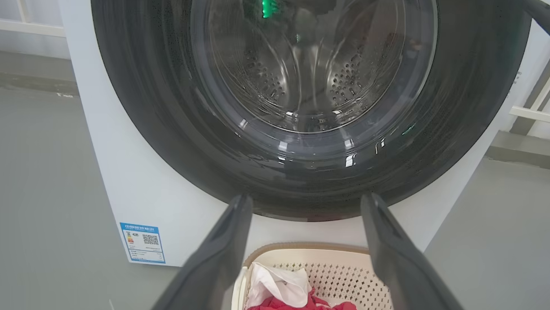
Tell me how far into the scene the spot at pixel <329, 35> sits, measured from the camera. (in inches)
13.8 in.

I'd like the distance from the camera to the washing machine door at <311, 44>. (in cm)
36.0 cm.

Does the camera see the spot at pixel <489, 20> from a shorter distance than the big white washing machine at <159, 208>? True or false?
True.

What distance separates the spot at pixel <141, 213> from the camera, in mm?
491 mm.

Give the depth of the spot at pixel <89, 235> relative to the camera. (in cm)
64.1 cm.

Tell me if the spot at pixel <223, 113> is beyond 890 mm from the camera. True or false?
False.

